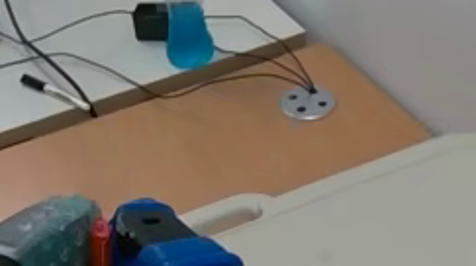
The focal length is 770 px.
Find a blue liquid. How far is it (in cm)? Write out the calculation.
Location: (192, 47)
Endpoints: (190, 2), (190, 67)
Size in the image = 67 - 2 = 65 px
Physical size ~ 9.1 cm
Depth = focal length * physical size / size in the image = 770 * 9.1 / 65 = 107.8 cm
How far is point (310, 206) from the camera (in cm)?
58.6
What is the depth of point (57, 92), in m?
1.09
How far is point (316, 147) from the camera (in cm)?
96.1
